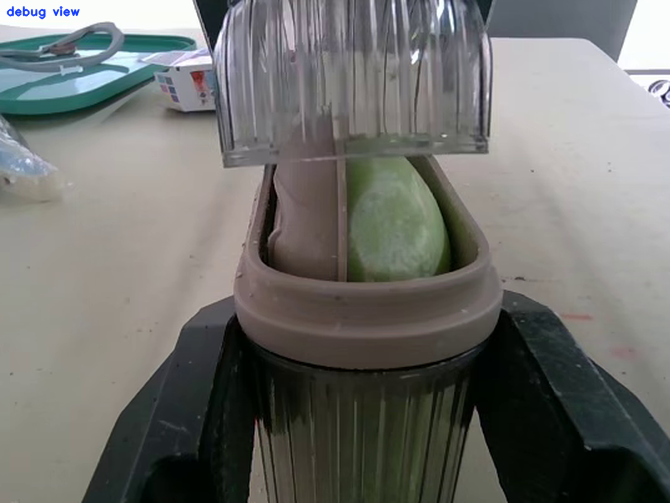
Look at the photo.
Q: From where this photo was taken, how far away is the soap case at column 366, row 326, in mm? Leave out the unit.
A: 64
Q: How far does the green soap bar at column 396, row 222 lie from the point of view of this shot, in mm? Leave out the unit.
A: 75
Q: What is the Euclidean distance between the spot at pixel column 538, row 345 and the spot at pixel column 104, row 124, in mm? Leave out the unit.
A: 366
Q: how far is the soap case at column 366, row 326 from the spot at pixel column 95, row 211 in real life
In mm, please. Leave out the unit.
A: 231
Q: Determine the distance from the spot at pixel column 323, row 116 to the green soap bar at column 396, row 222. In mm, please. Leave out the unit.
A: 19
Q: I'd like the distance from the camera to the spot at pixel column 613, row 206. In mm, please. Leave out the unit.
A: 258
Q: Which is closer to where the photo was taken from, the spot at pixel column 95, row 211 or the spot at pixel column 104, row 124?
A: spot at pixel column 95, row 211
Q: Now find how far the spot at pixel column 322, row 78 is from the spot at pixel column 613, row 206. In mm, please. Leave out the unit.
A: 241
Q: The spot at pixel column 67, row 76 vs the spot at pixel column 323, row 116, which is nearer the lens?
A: spot at pixel column 323, row 116
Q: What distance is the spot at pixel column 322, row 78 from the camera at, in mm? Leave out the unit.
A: 65
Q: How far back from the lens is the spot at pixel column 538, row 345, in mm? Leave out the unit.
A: 68
